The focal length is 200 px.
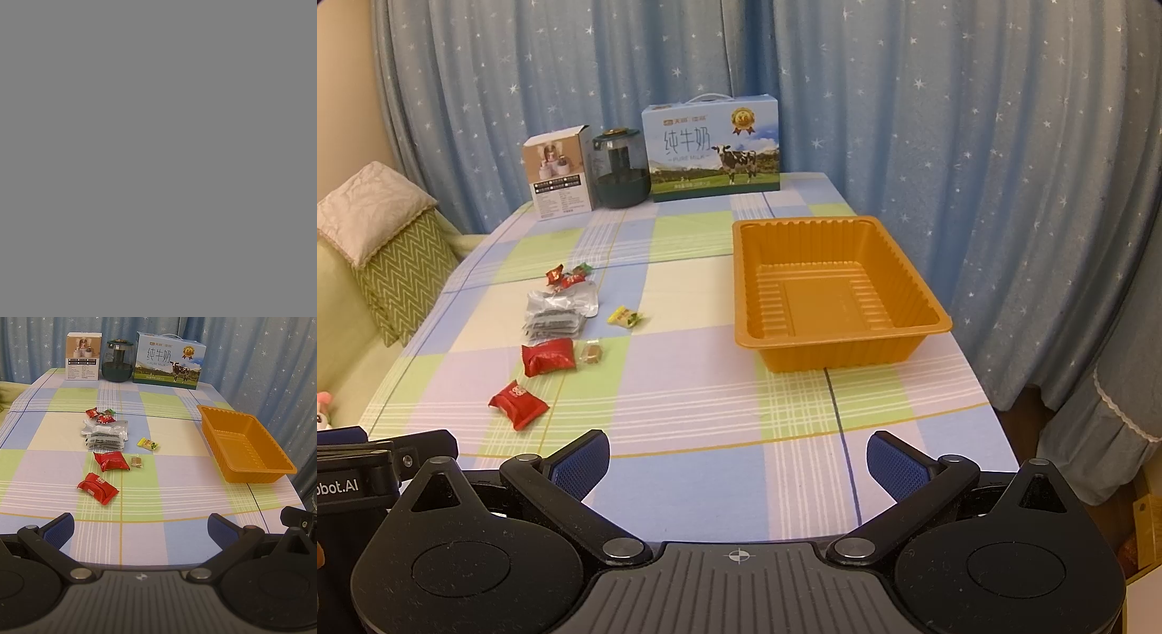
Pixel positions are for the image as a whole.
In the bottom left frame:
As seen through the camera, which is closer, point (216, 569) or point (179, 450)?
point (216, 569)

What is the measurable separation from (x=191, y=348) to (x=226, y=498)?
1.998ft

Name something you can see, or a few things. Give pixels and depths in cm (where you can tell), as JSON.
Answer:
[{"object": "white product box", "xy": [83, 357], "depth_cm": 64.0}, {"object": "dark glass jar", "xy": [118, 361]}, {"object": "yellow candy", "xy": [148, 444], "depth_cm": 47.2}, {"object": "blue milk carton", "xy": [169, 361], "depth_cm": 71.9}, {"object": "small brown sweet", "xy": [136, 462], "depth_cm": 42.3}, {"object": "empty orange tray", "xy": [245, 445], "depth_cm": 58.4}]

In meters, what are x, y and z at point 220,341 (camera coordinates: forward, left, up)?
(0.826, -0.318, 0.652)

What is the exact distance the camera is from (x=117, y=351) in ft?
2.17

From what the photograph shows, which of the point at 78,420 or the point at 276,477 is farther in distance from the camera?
the point at 78,420

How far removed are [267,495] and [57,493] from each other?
0.45 m

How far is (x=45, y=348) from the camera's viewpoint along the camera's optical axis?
2.956 feet

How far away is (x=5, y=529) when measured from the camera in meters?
0.26

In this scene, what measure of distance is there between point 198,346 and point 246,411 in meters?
0.51

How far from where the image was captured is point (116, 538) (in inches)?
12.06

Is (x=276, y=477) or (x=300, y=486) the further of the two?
(x=300, y=486)

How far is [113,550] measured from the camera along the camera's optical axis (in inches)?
11.47

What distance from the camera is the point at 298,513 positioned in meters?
0.15

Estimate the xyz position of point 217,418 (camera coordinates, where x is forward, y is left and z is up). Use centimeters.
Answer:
(58.4, -17.9, 16.7)

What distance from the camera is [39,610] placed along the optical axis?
3.9cm

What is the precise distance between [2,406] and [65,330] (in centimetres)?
65.6

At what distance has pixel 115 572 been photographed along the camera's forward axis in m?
0.06
